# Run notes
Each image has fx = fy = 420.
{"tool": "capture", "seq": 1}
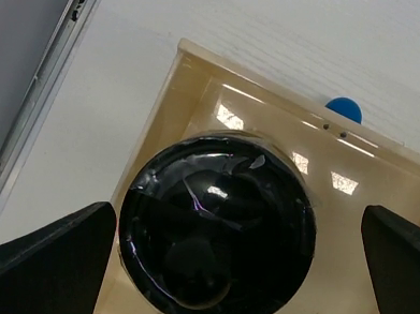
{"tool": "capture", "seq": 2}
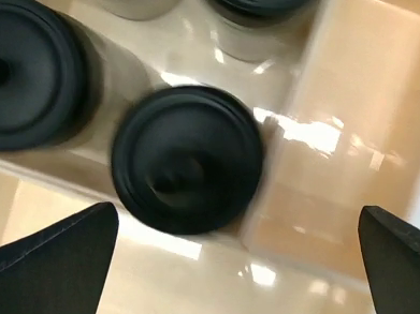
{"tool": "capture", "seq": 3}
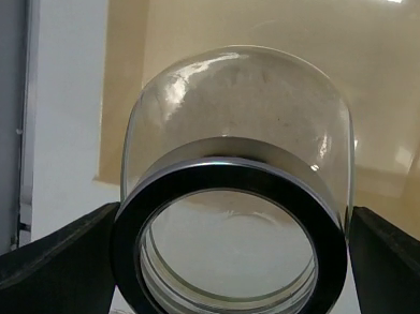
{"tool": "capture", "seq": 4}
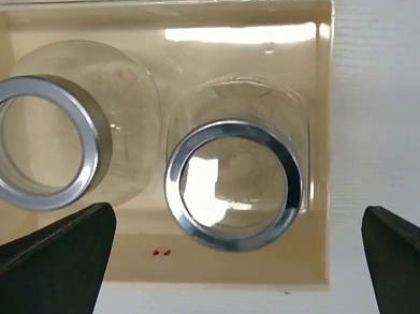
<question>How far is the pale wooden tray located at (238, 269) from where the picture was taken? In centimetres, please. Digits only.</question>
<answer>27</answer>
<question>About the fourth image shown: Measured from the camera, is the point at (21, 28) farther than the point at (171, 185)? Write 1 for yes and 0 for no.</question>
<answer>1</answer>
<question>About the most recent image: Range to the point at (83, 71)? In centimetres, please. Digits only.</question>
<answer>32</answer>
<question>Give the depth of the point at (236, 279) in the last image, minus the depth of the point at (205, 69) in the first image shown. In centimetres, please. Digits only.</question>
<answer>5</answer>
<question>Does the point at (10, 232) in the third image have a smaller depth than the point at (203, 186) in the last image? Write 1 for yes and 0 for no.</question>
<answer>0</answer>
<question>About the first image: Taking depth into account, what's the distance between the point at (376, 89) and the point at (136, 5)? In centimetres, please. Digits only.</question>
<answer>14</answer>
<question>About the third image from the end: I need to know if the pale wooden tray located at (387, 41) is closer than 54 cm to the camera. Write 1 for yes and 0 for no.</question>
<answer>1</answer>
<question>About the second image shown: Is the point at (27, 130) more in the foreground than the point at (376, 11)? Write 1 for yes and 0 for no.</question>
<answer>1</answer>
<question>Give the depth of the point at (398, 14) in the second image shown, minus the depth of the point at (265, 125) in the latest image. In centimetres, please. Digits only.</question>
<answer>6</answer>
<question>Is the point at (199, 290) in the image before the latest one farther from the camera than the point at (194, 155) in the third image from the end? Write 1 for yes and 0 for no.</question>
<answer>0</answer>
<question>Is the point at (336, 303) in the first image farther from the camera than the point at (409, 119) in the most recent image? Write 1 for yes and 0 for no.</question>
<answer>0</answer>
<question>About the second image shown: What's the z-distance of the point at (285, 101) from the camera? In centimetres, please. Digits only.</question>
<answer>27</answer>
